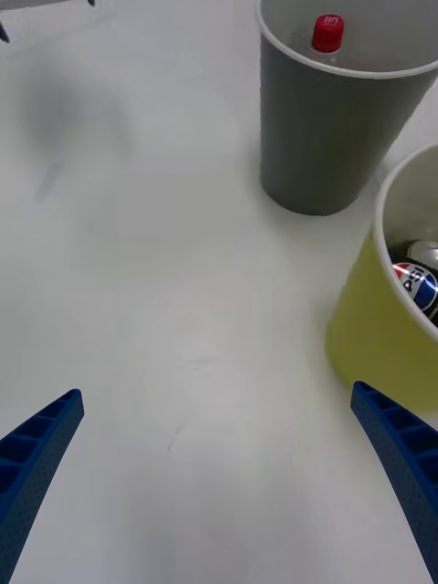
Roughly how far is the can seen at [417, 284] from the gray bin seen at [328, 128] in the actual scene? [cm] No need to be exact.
18 cm.
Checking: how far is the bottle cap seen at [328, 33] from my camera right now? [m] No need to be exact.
0.37 m.
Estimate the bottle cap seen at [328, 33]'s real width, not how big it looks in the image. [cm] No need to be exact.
3 cm.
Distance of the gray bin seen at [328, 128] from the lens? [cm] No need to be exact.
37 cm.
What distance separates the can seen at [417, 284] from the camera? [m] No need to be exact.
0.33 m.
